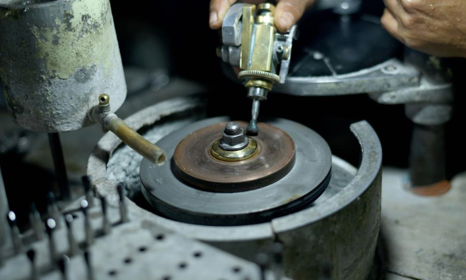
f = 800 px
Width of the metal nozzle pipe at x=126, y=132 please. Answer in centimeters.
1.3 cm.
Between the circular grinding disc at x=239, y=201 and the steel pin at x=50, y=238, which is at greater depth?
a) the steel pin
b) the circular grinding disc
b) the circular grinding disc
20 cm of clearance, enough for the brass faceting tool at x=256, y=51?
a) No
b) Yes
b) Yes
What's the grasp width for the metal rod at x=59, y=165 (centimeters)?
1.0 cm.
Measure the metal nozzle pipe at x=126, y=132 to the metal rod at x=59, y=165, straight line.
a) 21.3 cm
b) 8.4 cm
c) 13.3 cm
a) 21.3 cm
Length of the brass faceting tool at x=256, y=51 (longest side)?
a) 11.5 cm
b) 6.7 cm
a) 11.5 cm
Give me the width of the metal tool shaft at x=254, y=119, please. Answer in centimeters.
0.5 cm.
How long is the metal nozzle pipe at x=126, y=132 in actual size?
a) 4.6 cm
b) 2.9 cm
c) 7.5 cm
c) 7.5 cm
